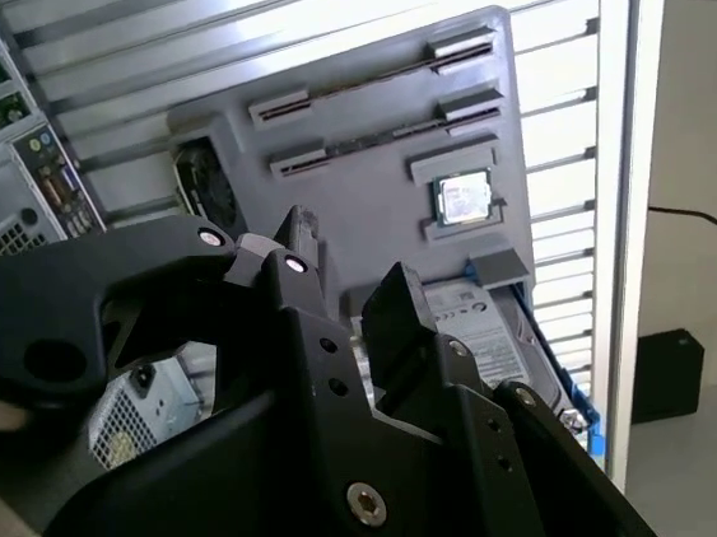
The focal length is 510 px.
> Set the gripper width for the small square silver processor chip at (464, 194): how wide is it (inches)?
I'd estimate 1.3 in.
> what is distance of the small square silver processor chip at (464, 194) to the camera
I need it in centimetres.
It's 33.2 cm away.
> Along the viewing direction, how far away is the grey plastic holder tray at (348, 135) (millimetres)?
It's about 323 mm away.
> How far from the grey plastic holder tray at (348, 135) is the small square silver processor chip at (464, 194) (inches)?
About 3.4 in.
